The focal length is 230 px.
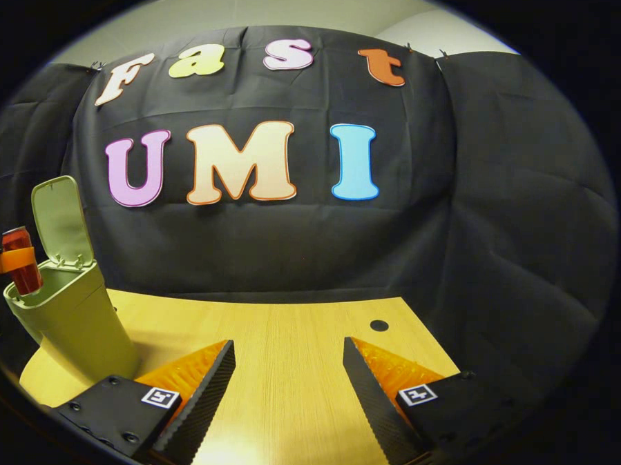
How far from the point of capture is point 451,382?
6.2 centimetres

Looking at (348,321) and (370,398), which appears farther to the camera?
(348,321)

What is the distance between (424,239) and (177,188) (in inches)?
34.82

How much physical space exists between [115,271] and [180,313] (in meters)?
0.400

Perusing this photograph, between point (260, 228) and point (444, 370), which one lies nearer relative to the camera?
point (444, 370)

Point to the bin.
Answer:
[76, 320]

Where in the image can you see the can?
(27, 279)

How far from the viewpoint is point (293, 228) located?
28.31 inches

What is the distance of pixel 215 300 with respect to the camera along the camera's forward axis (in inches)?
29.85

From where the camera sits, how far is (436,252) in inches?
32.06

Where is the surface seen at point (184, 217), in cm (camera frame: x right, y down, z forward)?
(-40.2, -6.6, 65.2)

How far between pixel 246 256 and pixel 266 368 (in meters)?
0.417

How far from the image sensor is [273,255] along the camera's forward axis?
29.01 inches

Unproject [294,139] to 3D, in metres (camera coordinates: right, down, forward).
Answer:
(-0.040, -0.320, 0.636)

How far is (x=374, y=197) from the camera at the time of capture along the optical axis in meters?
0.722

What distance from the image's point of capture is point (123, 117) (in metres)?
0.491

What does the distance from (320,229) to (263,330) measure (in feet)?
1.284

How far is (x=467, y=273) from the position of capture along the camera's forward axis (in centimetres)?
69.8

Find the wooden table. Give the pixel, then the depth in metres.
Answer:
(290, 349), 0.484 metres
